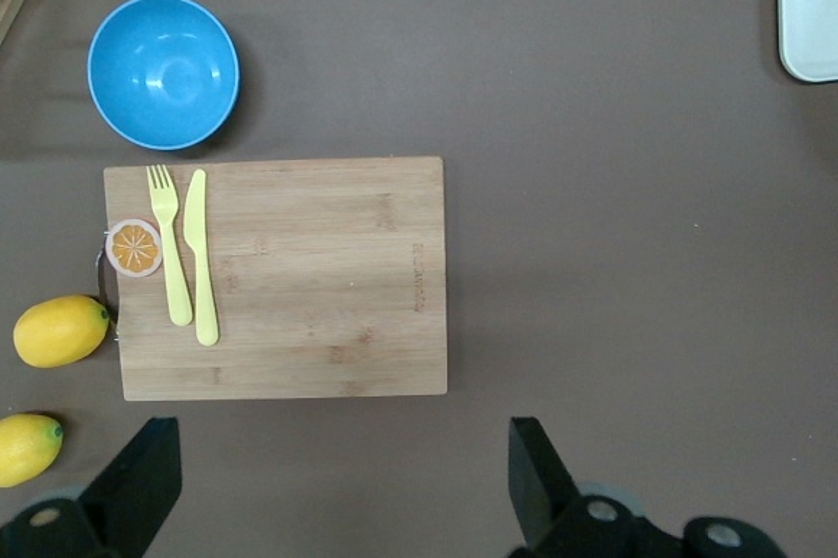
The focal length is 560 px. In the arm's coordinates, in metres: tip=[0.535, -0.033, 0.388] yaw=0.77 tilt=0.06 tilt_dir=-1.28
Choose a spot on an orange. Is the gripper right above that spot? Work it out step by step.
Orange: pixel (134, 241)
Spot straight below the gripper: (381, 227)
Offset right in the image: about -0.242 m
Offset up in the image: about -0.009 m
Image right, in the arm's axes = (cos(yaw), sin(yaw)) = (cos(0.77), sin(0.77)) = (0.718, 0.696)
Image up, in the arm's axes = (-sin(yaw), cos(yaw)) = (-0.696, 0.718)
Move = offset right * image right + offset up * image up = -0.242 * (0.718, 0.696) + (-0.009) * (-0.696, 0.718) = (-0.167, -0.175) m
Goal = tip + move = (0.535, -0.033) + (-0.167, -0.175) = (0.368, -0.208) m
Distance to move = sqrt((-0.167)^2 + (-0.175)^2) = 0.242 m
Lined up (within 0.02 m)? 0.242 >= 0.02, so no
